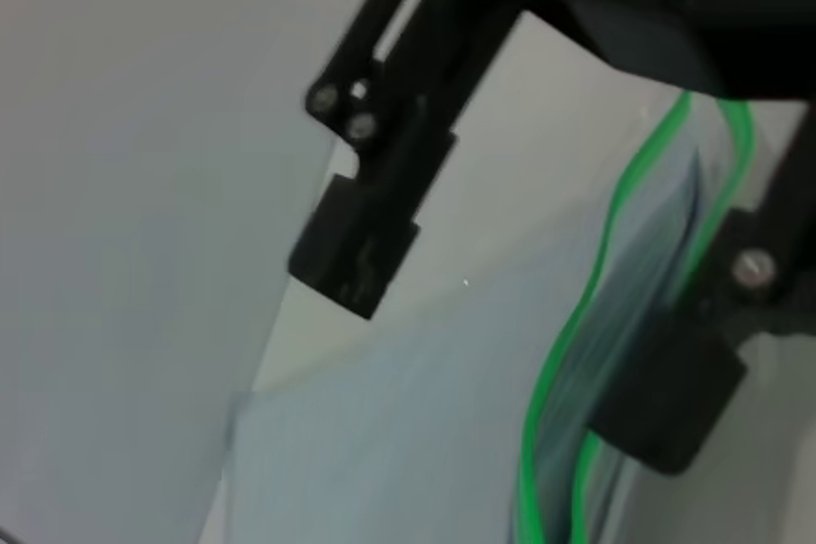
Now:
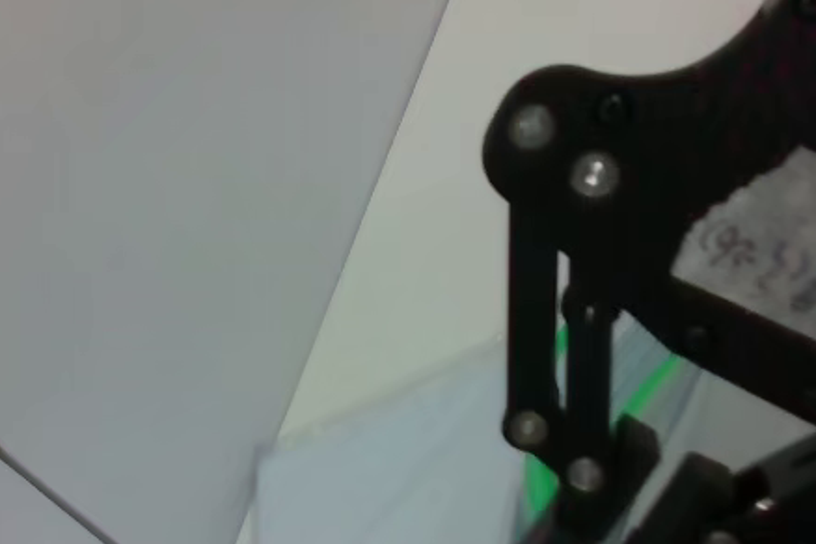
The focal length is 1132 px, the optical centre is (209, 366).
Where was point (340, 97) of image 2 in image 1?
[278, 101]
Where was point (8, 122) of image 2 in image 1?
out of view
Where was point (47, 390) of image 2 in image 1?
out of view
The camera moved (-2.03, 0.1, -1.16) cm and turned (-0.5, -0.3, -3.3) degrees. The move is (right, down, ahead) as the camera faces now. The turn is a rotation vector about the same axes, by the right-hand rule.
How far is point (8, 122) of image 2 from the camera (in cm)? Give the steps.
Same point in image 1: out of view, so can't triangulate
Estimated depth ≈ 40.4 cm
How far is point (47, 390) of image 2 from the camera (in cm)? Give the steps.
Same point in image 1: out of view, so can't triangulate
Estimated depth ≈ 40.8 cm
